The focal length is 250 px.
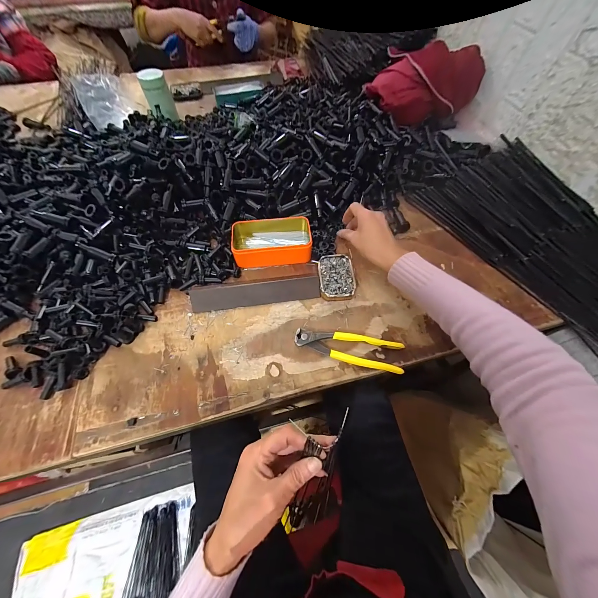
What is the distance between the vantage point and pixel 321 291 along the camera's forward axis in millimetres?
433

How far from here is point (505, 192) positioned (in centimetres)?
50.5

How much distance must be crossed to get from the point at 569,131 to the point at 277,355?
66.5 centimetres

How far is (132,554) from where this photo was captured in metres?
0.80

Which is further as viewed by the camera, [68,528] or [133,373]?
[68,528]

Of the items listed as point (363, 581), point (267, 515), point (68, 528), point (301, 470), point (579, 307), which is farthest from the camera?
point (68, 528)

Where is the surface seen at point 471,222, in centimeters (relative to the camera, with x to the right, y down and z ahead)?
(34.5, -15.2, 50.1)

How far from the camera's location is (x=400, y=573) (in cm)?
35.0

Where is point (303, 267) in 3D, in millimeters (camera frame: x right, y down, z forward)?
(9, -60, 476)

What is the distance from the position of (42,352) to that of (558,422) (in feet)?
2.07

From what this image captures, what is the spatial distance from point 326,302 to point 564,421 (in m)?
0.31

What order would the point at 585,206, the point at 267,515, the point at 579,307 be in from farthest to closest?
the point at 585,206 > the point at 579,307 > the point at 267,515

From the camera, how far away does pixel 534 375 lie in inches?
10.31

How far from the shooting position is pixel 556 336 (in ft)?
1.85

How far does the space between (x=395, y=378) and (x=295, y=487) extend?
91.3 centimetres

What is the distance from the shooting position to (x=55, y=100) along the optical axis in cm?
74.9

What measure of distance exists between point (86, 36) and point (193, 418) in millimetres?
2222

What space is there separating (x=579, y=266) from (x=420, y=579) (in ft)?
1.77

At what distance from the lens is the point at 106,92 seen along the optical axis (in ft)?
1.98

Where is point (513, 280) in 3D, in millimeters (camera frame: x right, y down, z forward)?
(380, -32, 445)

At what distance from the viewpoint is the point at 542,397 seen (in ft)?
0.83

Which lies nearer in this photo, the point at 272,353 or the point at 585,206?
the point at 272,353
